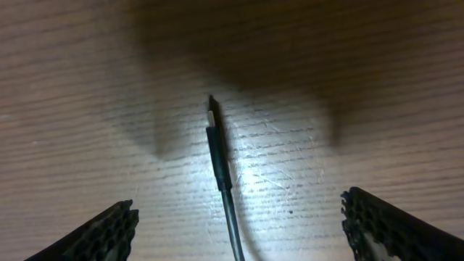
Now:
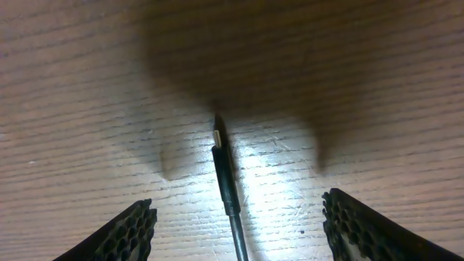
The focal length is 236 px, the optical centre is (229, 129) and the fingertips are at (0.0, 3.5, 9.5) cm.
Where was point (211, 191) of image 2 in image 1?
[206, 171]
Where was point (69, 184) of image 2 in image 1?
[70, 164]
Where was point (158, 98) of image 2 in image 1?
[156, 81]
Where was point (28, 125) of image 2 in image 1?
[32, 106]
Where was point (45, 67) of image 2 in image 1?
[51, 49]
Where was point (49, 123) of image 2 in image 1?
[53, 104]
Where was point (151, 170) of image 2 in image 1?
[149, 151]
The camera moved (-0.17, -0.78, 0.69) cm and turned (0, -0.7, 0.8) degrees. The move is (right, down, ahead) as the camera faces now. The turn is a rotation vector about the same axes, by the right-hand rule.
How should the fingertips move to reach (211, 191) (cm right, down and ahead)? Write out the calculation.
In image 1: (206, 171)
Lens distortion: small
With the camera's turn undone = (206, 171) rotated by (0, 0.7, -0.8) degrees = (209, 171)
Shift in y = 171 - 191 = -20 px
Pixels from centre = 171 - 129 = 42 px
Depth = (focal length · move down - pixels from centre · move ahead) / shift = (236 · (-0.78) - 42 · 0.69) / (-20) = (-184.08 - 28.98) / (-20) = -213.06 / (-20) = 10.7 cm
Right of the camera = (x - centre x) · depth / focal length = (211 - 229) · 10.7 / 236 = -0.8 cm
Down from the camera = (y - centre y) · depth / focal length = (191 - 129) · 10.7 / 236 = 2.8 cm
Offset = (right, down, depth) - fingertips = (-0.8, 2.8, 10.7) - (0.0, 3.5, 9.5) = (-0.8, -0.7, 1.2) cm
Between the fingers? maybe
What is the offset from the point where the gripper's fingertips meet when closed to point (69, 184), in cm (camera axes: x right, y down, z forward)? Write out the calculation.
In image 1: (70, 164)
Lens distortion: small
With the camera's turn undone = (70, 164) rotated by (0, 0.7, -0.8) degrees = (75, 166)
Shift in y = 166 - 184 = -18 px
Pixels from centre = 166 - 129 = 37 px
Depth = (focal length · move down - pixels from centre · move ahead) / shift = (236 · (-0.78) - 37 · 0.69) / (-18) = (-184.08 - 25.53) / (-18) = -209.61 / (-18) = 11.6 cm
Right of the camera ≈ -8.0 cm
Down from the camera ≈ 2.8 cm
Offset = (right, down, depth) - fingertips = (-8.0, 2.8, 11.6) - (0.0, 3.5, 9.5) = (-8.0, -0.7, 2.1) cm
Between the fingers? no
